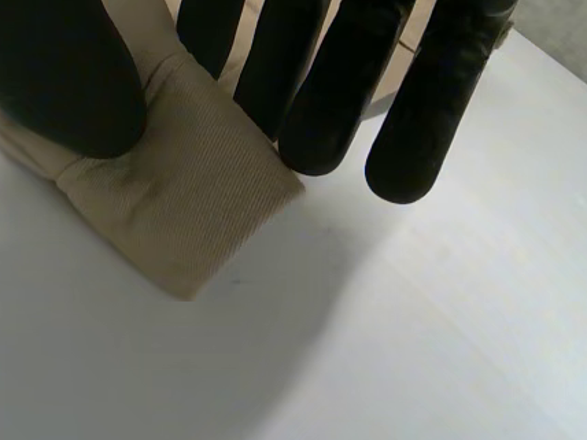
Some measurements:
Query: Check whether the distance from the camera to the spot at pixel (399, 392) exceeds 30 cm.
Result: no
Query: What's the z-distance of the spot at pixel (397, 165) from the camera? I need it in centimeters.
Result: 11.7 cm
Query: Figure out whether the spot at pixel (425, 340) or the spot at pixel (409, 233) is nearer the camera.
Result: the spot at pixel (425, 340)
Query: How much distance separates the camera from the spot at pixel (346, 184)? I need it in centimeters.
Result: 19.5 cm
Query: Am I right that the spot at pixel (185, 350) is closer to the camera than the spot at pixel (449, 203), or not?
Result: yes
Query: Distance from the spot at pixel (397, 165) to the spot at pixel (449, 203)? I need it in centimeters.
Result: 11.6 cm
